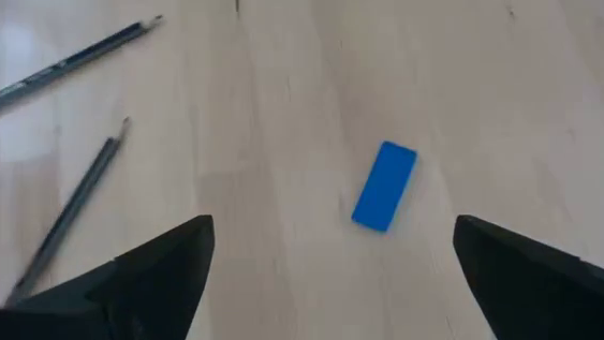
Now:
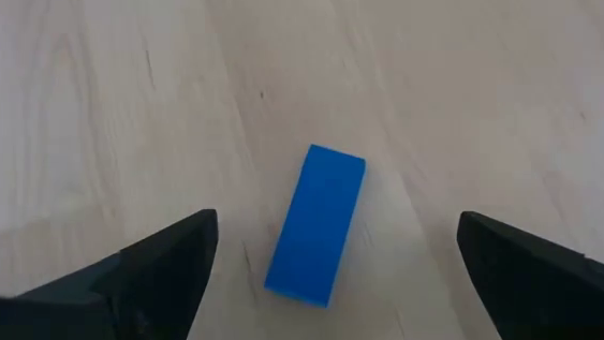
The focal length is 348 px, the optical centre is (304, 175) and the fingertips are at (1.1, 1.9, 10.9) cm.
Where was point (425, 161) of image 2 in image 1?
[456, 159]
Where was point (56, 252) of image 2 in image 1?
[236, 194]
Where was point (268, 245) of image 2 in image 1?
[355, 196]
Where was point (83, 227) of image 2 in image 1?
[250, 178]
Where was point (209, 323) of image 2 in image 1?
[314, 239]
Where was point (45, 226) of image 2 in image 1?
[230, 175]
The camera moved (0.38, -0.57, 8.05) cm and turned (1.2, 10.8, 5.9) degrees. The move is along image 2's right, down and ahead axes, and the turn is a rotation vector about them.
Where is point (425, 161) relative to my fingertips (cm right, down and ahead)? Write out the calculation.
Same point in image 1: (456, 159)
Lens distortion: small
Corrected for the turn = (456, 159) rotated by (-1.2, -10.8, -5.9) degrees = (381, 156)
Shift in x = 381 − 425 = -44 px
Pixels from centre = 381 − 304 = 77 px
Depth = (focal length × move right − pixels from centre × move ahead) ÷ shift = (348 × 0.38 − 77 × 8.05) ÷ (-44) = (132.24 − 619.85) ÷ (-44) = -487.61 ÷ (-44) = 11.1 cm
Right of the camera = (x − centre x) × depth ÷ focal length = (425 − 304) × 11.1 ÷ 348 = 3.9 cm
Down from the camera = (y − centre y) × depth ÷ focal length = (161 − 175) × 11.1 ÷ 348 = -0.4 cm
From the fingertips = (right, down, depth) − fingertips = (3.9, -0.4, 11.1) − (1.1, 1.9, 10.9) = (2.8, -2.3, 0.2) cm
Between the fingers? no
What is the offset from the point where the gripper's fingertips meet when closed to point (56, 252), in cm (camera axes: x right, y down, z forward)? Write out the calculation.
Same point in image 1: (236, 194)
Lens distortion: small
Corrected for the turn = (236, 194) rotated by (-1.2, -10.8, -5.9) degrees = (167, 213)
Shift in x = 167 − 56 = 111 px
Pixels from centre = 167 − 304 = -137 px
Depth = (focal length × move right − pixels from centre × move ahead) ÷ shift = (348 × 0.38 − (-137) × 8.05) ÷ 111 = (132.24 − (-1102.85)) ÷ 111 = 1235.09 ÷ 111 = 11.1 cm
Right of the camera = (x − centre x) × depth ÷ focal length = (56 − 304) × 11.1 ÷ 348 = -7.9 cm
Down from the camera = (y − centre y) × depth ÷ focal length = (252 − 175) × 11.1 ÷ 348 = 2.5 cm
From the fingertips = (right, down, depth) − fingertips = (-7.9, 2.5, 11.1) − (1.1, 1.9, 10.9) = (-9.0, 0.6, 0.2) cm
Between the fingers? no
